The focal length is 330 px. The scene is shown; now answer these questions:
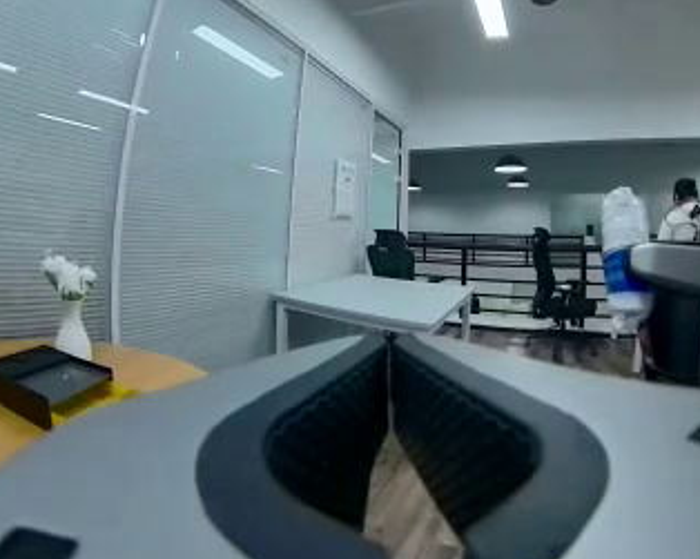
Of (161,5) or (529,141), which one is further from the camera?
(529,141)

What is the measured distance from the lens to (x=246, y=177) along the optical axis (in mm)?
1736

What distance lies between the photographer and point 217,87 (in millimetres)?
1434

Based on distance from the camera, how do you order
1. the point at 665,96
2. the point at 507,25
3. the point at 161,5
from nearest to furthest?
1. the point at 161,5
2. the point at 507,25
3. the point at 665,96

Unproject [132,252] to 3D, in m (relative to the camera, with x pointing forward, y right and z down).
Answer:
(1.272, -0.880, -0.064)

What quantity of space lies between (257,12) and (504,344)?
11.419 feet

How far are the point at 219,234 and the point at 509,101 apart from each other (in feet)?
11.601

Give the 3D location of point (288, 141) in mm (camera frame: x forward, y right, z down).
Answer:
(1969, -399, -846)

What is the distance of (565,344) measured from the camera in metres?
3.027

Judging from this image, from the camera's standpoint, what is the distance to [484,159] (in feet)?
17.660

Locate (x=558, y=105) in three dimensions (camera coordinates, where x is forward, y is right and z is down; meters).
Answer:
(3.072, 2.423, -1.868)

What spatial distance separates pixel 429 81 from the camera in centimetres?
362.9

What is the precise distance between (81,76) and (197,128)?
1.865 ft

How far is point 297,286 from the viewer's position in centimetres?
227.1

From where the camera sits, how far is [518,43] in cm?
309.7

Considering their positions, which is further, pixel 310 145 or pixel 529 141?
pixel 529 141

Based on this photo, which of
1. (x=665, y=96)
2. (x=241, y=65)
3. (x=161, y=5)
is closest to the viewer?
(x=161, y=5)

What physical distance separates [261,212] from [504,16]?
2315mm

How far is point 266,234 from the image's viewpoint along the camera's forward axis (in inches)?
76.64

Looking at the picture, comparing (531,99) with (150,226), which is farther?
(531,99)

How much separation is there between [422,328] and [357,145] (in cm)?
186.1

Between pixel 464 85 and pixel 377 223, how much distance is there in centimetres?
209.6

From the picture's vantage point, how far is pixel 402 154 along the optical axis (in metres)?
3.733
